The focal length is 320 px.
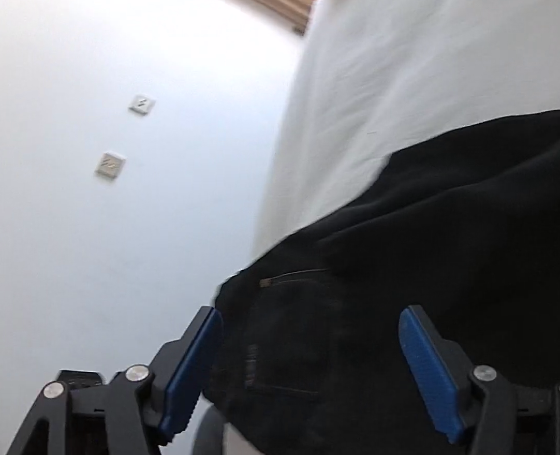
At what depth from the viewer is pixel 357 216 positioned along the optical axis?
224mm

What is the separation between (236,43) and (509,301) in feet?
5.534

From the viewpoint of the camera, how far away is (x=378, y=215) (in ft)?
0.672

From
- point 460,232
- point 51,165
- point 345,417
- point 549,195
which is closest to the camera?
point 549,195

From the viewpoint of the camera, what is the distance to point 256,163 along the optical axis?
4.317ft

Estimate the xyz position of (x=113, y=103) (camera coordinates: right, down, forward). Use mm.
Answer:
(-681, -490, 1080)

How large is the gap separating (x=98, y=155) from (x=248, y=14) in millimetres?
1213

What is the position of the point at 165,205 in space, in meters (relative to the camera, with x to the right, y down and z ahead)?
(-0.415, -0.079, 1.089)

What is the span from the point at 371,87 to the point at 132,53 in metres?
1.302

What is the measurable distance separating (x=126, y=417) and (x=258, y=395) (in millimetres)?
239

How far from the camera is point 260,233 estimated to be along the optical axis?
1.536ft

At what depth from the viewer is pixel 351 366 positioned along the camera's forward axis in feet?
0.637

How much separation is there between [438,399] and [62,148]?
126.9cm

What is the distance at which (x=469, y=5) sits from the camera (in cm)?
20.9

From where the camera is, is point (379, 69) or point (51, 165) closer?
point (379, 69)

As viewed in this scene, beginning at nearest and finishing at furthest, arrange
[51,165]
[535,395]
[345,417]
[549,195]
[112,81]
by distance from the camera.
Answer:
[535,395], [549,195], [345,417], [51,165], [112,81]

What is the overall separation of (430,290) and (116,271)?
101.9 cm

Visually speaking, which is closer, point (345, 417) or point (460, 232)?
point (460, 232)

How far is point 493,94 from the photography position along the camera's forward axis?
169 mm

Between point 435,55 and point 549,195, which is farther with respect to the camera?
point 435,55

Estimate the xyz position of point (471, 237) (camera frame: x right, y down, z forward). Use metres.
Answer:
(0.098, 0.006, 0.142)

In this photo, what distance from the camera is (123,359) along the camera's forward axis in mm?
880

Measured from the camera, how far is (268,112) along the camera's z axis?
1.422 m
